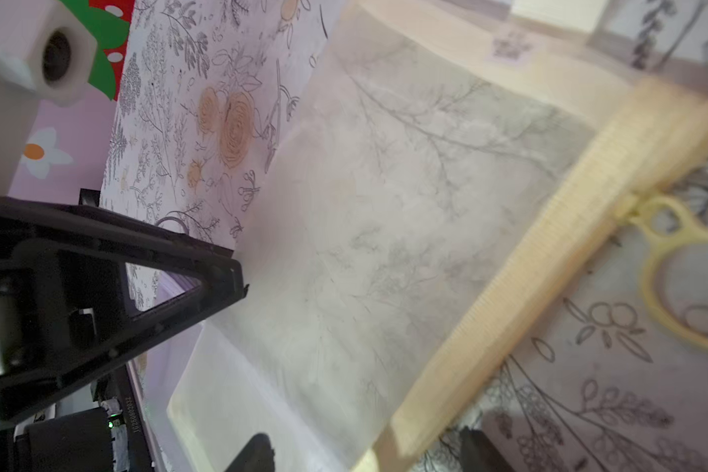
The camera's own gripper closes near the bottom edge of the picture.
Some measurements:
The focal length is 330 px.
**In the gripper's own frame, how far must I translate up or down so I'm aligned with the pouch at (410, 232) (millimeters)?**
Shift 47 millimeters up.

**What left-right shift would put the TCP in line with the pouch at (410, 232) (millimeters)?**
I'd say 14 millimeters right.

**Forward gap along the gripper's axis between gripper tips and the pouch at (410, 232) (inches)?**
Estimated 1.7 inches.

